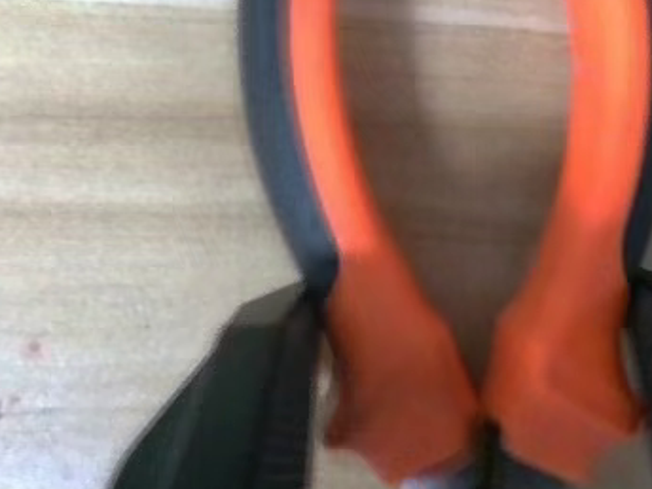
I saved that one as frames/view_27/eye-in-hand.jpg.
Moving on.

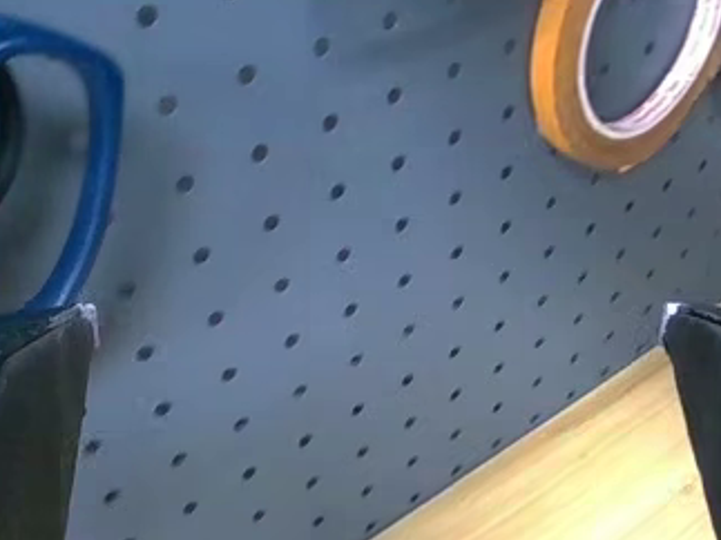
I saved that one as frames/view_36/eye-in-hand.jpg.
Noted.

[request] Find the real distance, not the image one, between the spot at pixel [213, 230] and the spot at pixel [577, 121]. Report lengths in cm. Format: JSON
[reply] {"answer_cm": 13.7}
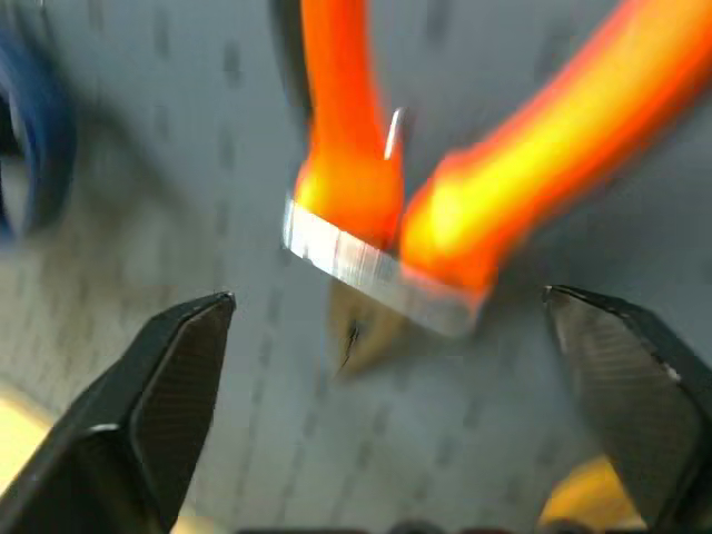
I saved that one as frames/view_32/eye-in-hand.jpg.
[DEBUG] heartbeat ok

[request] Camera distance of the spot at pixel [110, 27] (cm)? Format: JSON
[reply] {"answer_cm": 12.0}
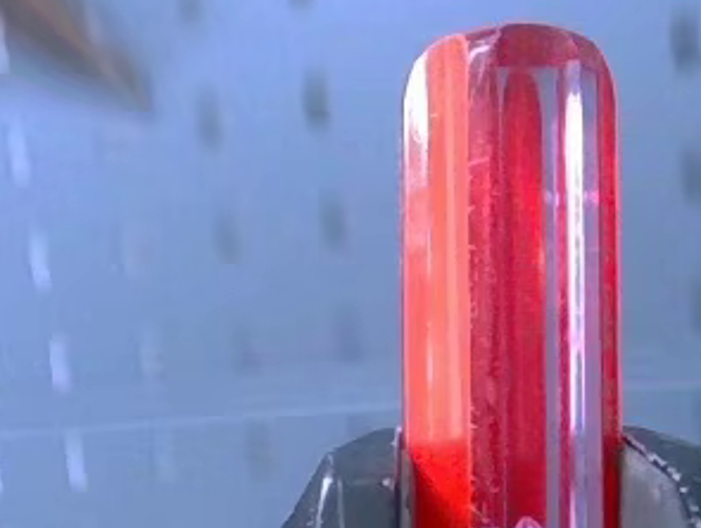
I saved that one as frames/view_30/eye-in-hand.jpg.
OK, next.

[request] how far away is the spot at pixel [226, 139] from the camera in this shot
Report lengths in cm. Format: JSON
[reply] {"answer_cm": 22.1}
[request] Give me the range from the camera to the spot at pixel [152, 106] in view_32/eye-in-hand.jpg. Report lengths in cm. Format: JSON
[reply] {"answer_cm": 12.6}
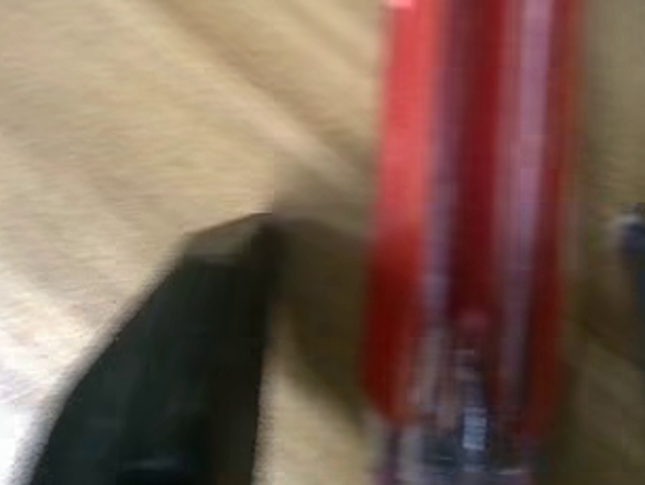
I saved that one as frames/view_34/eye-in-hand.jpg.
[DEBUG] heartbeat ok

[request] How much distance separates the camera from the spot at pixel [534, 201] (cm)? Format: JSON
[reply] {"answer_cm": 9.3}
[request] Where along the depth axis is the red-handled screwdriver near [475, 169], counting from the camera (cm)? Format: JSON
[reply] {"answer_cm": 9.3}
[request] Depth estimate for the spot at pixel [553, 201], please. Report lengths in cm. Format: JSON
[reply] {"answer_cm": 9.4}
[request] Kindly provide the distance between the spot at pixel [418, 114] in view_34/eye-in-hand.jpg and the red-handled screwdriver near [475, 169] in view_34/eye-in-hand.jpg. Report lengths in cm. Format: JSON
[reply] {"answer_cm": 0.9}
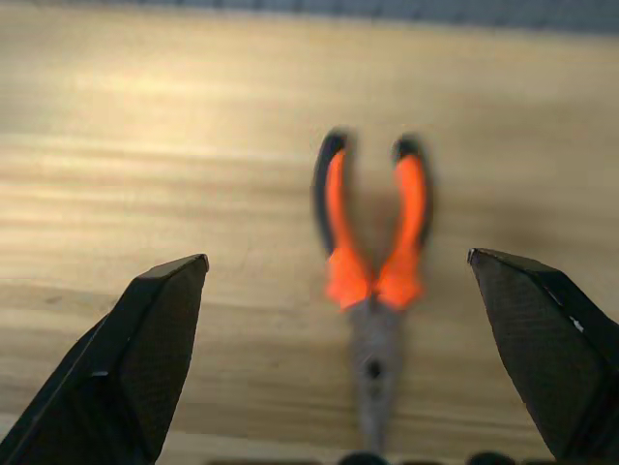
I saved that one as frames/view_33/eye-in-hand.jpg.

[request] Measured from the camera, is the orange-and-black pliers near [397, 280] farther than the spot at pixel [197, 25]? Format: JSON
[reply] {"answer": false}
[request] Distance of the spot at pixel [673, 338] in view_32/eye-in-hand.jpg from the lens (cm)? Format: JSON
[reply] {"answer_cm": 7.3}
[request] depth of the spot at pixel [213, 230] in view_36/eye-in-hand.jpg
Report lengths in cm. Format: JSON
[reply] {"answer_cm": 25.7}
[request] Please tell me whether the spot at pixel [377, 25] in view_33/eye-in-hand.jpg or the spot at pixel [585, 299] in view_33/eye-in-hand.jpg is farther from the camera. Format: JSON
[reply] {"answer": "spot at pixel [377, 25] in view_33/eye-in-hand.jpg"}
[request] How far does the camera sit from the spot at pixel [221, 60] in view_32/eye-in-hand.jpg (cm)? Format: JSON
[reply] {"answer_cm": 11.1}
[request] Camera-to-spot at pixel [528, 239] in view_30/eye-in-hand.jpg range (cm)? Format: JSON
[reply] {"answer_cm": 9.5}
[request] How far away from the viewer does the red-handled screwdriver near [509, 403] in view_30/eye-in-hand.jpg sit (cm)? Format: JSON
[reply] {"answer_cm": 9.2}
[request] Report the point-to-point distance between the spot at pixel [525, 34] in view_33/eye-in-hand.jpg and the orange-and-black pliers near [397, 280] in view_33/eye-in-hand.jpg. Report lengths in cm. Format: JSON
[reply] {"answer_cm": 18.2}
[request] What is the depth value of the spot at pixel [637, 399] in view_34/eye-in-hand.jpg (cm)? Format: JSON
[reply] {"answer_cm": 10.1}
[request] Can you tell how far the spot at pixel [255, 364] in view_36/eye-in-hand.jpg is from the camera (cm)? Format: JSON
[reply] {"answer_cm": 29.4}
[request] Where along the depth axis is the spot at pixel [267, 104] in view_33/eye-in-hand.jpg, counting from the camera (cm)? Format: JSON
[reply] {"answer_cm": 22.2}
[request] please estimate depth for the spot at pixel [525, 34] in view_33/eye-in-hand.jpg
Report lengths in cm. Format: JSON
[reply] {"answer_cm": 23.4}
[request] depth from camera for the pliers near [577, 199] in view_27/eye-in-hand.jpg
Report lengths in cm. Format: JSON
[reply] {"answer_cm": 9.5}
